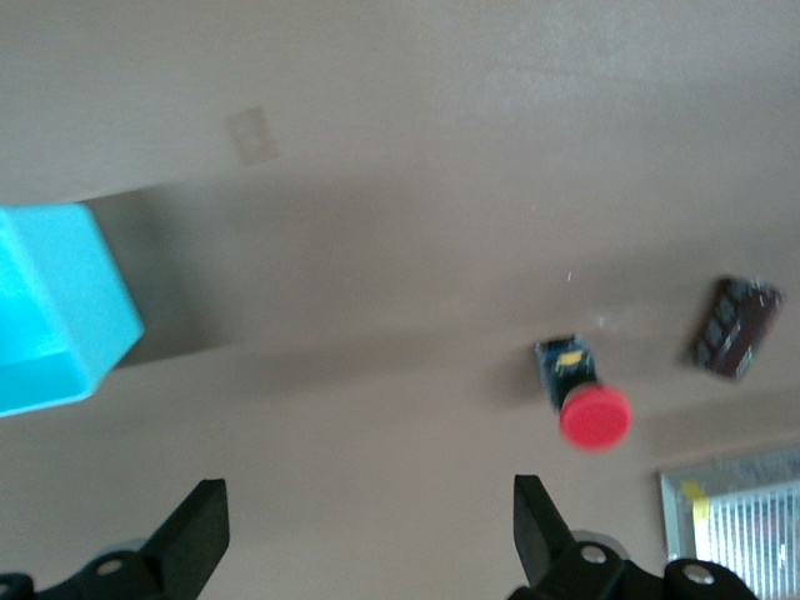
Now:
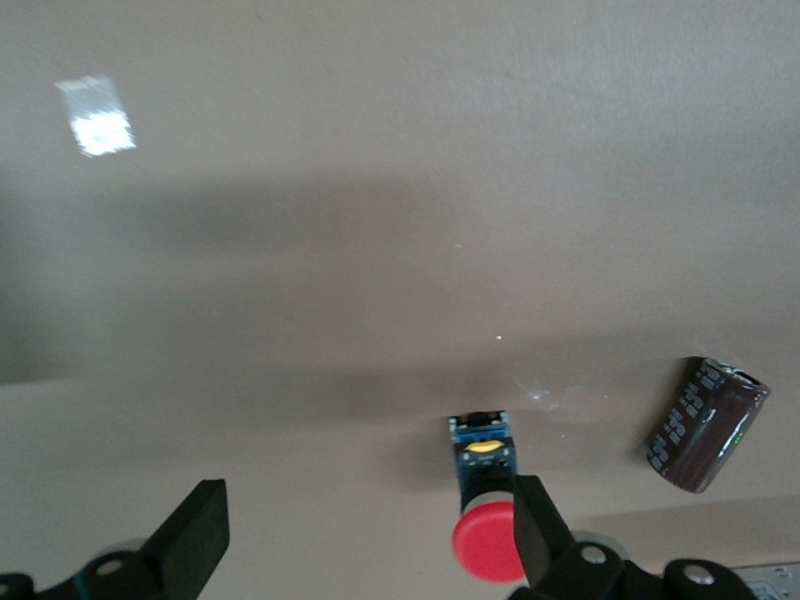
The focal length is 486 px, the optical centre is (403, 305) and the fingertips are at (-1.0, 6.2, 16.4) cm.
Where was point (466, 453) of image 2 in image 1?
[556, 365]
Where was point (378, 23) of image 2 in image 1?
[464, 43]
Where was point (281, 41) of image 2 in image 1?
[393, 65]
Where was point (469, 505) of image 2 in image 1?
[567, 398]
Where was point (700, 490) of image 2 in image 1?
[737, 384]
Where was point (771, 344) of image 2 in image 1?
[786, 259]
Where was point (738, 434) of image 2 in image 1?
[765, 335]
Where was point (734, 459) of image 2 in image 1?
[763, 356]
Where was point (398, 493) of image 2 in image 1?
[495, 410]
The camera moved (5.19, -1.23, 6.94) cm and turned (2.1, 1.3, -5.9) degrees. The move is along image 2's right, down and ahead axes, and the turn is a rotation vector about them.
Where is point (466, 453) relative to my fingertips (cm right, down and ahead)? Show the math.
Match in image 1: (556, 365)
Lens distortion: small
With the camera's turn undone = (556, 365) rotated by (-2.1, -1.3, 5.9) degrees = (537, 398)
Shift in x = 537 − 466 = 71 px
Pixels from centre = 537 − 403 = 134 px
Depth = (focal length × move right − pixels from centre × move ahead) / shift = (486 × 5.19 − 134 × 6.94) / 71 = (2522.34 − 929.96) / 71 = 1592.38 / 71 = 22.4 cm
Right of the camera = (x − centre x) × depth / focal length = (466 − 403) × 22.4 / 486 = 2.9 cm
Down from the camera = (y − centre y) × depth / focal length = (453 − 305) × 22.4 / 486 = 6.8 cm
From the fingertips = (right, down, depth) − fingertips = (2.9, 6.8, 22.4) − (-1.0, 6.2, 16.4) = (3.9, 0.6, 6.0) cm
Would the fingertips close on that exact spot? no
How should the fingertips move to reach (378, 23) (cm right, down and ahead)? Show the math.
Match in image 1: (464, 43)
Lens distortion: small
With the camera's turn undone = (464, 43) rotated by (-2.1, -1.3, 5.9) degrees = (477, 73)
Shift in x = 477 − 378 = 99 px
Pixels from centre = 477 − 403 = 74 px
Depth = (focal length × move right − pixels from centre × move ahead) / shift = (486 × 5.19 − 74 × 6.94) / 99 = (2522.34 − 513.56) / 99 = 2008.78 / 99 = 20.3 cm
Right of the camera = (x − centre x) × depth / focal length = (378 − 403) × 20.3 / 486 = -1.0 cm
Down from the camera = (y − centre y) × depth / focal length = (23 − 305) × 20.3 / 486 = -11.8 cm
From the fingertips = (right, down, depth) − fingertips = (-1.0, -11.8, 20.3) − (-1.0, 6.2, 16.4) = (0.0, -18.0, 3.9) cm
Would the fingertips close on that exact spot? no
